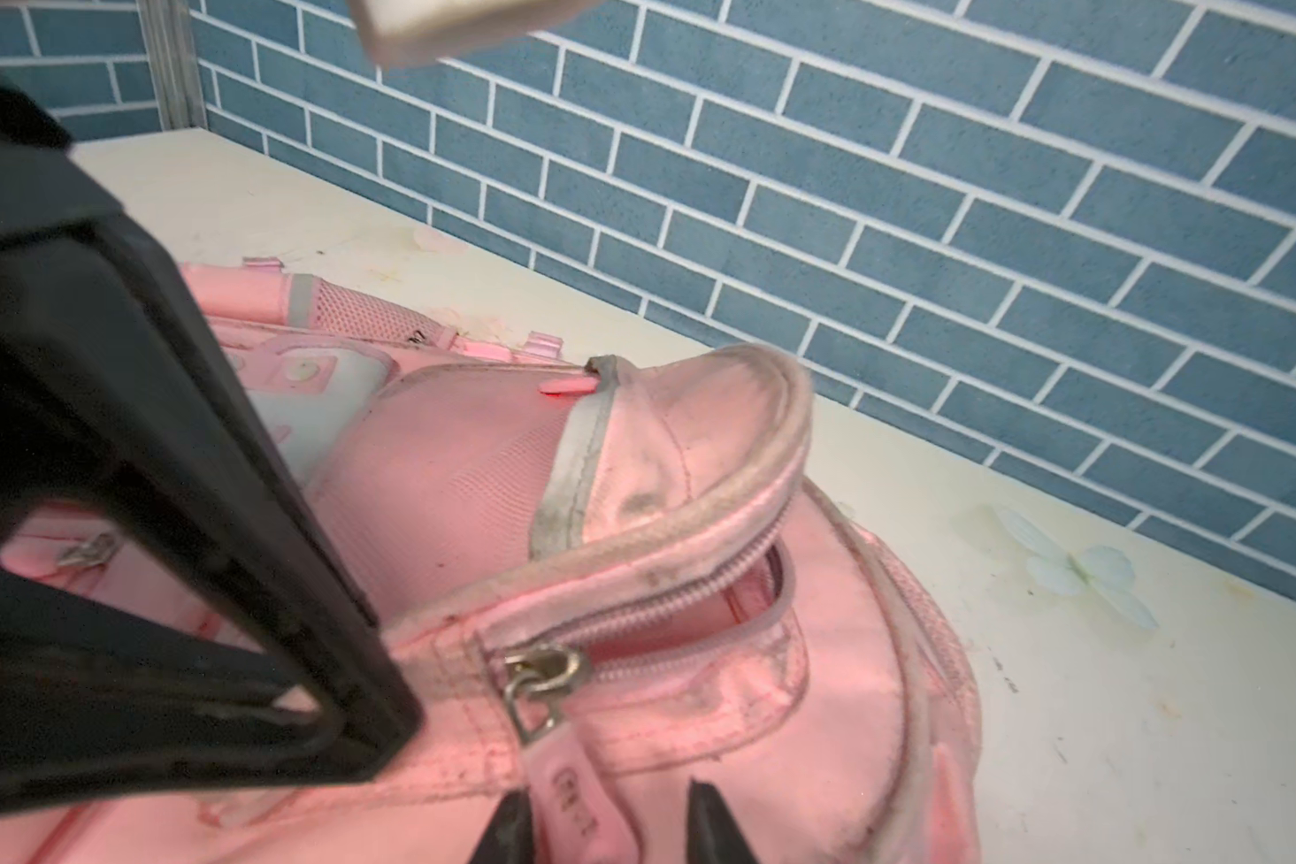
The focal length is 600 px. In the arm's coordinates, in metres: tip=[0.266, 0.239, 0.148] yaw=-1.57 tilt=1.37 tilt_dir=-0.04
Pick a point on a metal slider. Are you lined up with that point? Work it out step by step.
Metal slider: pixel (548, 669)
Going straight down, the gripper lands at: (592, 825)
Gap right in the picture ≈ -0.011 m
Gap up in the picture ≈ 0.017 m
Picture right, in the arm's axes = (cos(yaw), sin(yaw)) = (cos(-1.57), sin(-1.57)) = (0.001, -1.000)
Picture up, in the arm's axes = (-sin(yaw), cos(yaw)) = (1.000, 0.001)
Move = gap right × picture right + gap up × picture up = -0.011 × (0.001, -1.000) + 0.017 × (1.000, 0.001) = (0.017, 0.011) m
New position = tip + move = (0.266, 0.239) + (0.017, 0.011) = (0.283, 0.250) m
Distance to move = √(0.017² + 0.011²) = 0.02025 m
Lined up (within 0.02 m)? 0.02025 ≥ 0.02, so no
